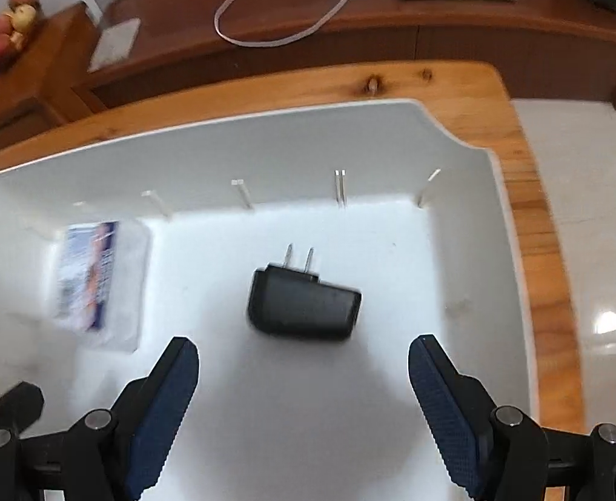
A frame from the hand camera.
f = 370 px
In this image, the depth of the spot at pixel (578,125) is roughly 37 in.
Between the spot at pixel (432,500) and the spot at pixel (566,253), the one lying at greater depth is the spot at pixel (566,253).
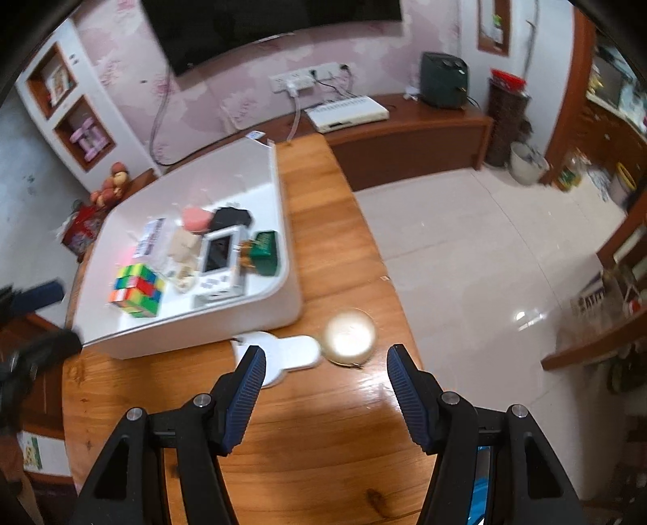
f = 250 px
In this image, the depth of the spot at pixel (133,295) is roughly 9 in.
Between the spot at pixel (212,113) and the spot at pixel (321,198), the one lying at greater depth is the spot at pixel (212,113).
